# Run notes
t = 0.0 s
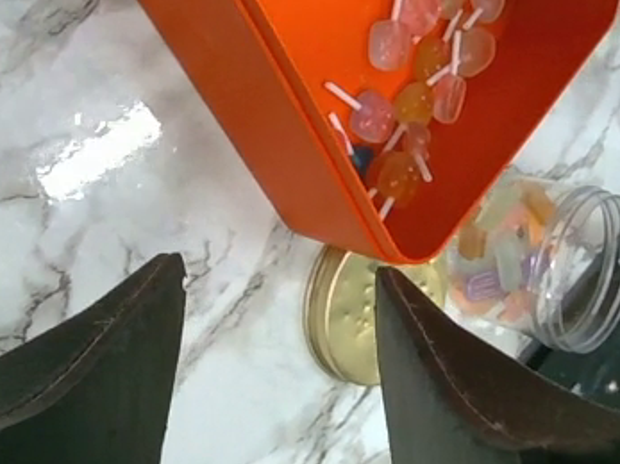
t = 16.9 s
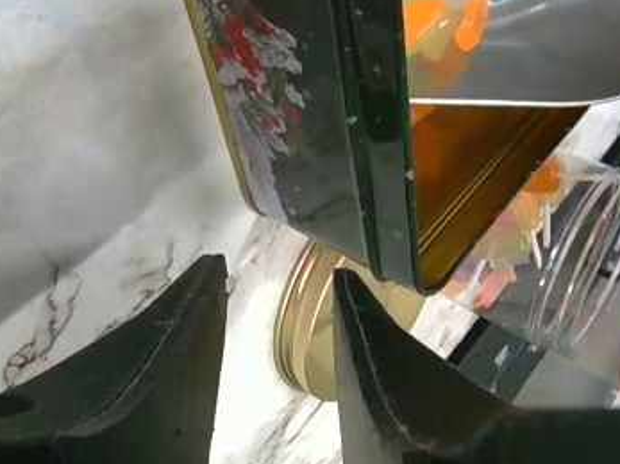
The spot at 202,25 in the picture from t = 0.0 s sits 8.3 inches from the camera.
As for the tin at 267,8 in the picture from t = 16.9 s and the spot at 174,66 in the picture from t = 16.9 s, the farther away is the spot at 174,66 in the picture from t = 16.9 s.
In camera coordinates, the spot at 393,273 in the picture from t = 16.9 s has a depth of 6.3 inches.
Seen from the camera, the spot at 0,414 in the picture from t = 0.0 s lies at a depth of 2.9 inches.
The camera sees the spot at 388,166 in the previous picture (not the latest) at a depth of 11.3 inches.
